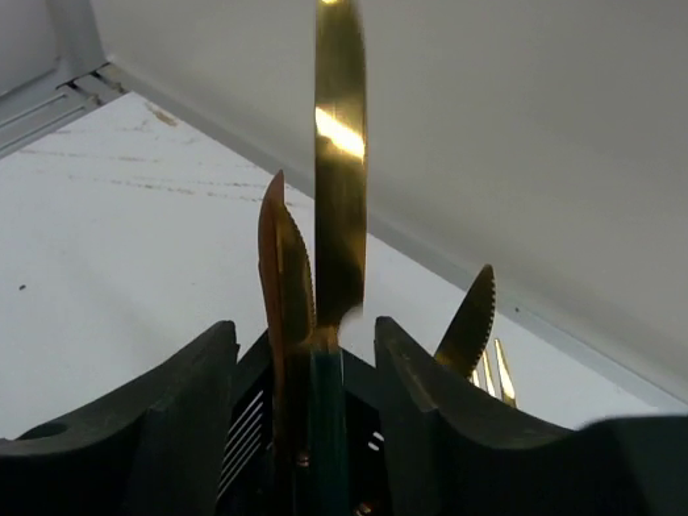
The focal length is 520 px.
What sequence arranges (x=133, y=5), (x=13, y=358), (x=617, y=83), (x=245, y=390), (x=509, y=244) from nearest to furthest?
(x=245, y=390)
(x=617, y=83)
(x=13, y=358)
(x=509, y=244)
(x=133, y=5)

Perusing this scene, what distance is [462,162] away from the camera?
39.1 centimetres

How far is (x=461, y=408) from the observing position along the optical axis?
8.2 centimetres

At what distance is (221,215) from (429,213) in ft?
0.571

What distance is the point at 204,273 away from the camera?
391 millimetres

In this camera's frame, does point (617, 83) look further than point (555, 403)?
No

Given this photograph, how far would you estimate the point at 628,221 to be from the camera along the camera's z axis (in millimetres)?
345

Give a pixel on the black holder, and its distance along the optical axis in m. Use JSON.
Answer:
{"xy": [244, 435], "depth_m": 0.226}

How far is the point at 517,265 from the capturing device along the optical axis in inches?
16.58

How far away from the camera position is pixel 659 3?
10.37 inches

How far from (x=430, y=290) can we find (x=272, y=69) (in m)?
0.228

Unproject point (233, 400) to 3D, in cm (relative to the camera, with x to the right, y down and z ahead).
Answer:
(-4.3, 5.6, 20.1)

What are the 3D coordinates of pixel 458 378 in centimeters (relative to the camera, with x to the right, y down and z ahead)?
(2.1, 2.3, 9.8)

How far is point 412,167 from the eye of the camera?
42.1 centimetres

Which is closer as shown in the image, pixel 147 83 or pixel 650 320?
pixel 650 320

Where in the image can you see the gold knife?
[340, 141]

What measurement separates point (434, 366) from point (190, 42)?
46.8 centimetres

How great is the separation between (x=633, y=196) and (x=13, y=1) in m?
0.615

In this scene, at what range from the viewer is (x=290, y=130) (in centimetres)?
47.5
